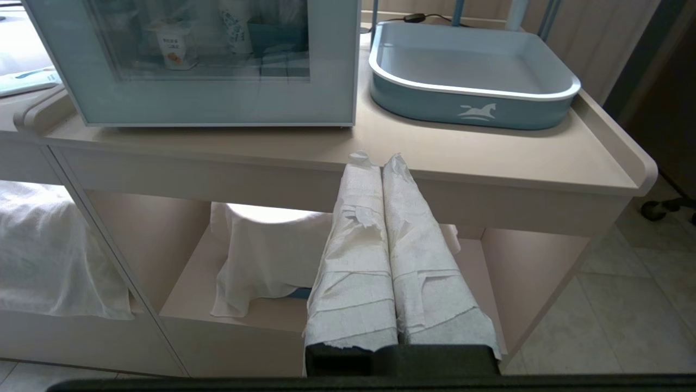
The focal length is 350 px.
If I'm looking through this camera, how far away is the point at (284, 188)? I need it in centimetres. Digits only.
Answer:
51.5
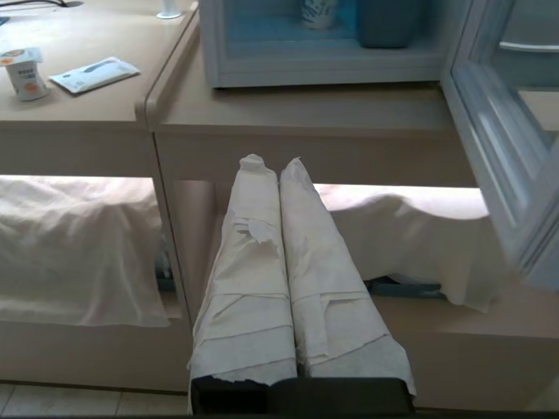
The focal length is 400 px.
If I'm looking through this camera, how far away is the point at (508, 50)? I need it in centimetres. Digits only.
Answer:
50.3
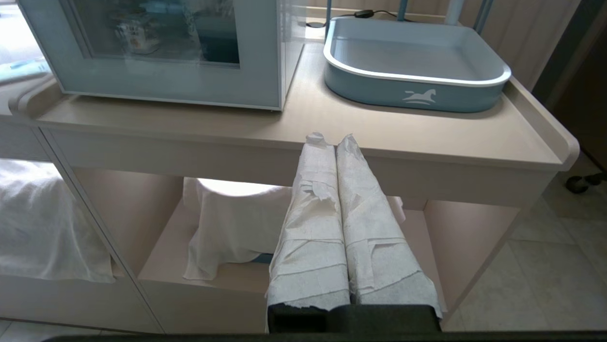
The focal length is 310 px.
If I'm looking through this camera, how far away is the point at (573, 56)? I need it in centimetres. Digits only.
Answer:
193.5
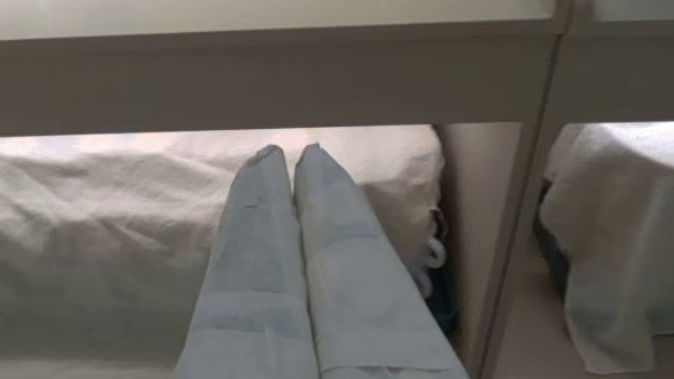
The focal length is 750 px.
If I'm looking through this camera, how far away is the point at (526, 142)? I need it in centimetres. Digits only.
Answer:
72.3
